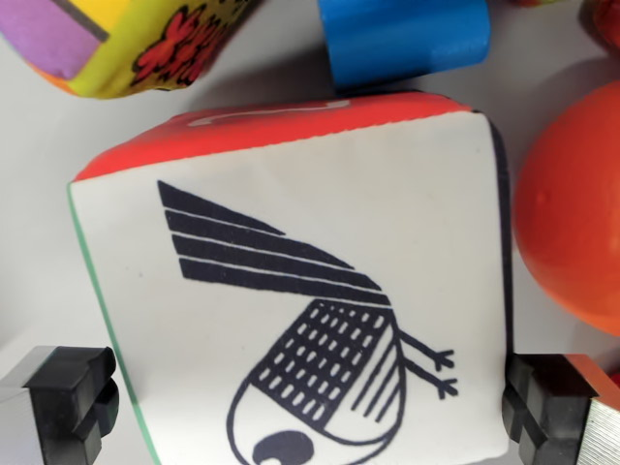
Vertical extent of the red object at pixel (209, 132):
7.5 cm
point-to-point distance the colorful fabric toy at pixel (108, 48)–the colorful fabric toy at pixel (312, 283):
5.3 cm
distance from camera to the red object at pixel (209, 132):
9.9 cm
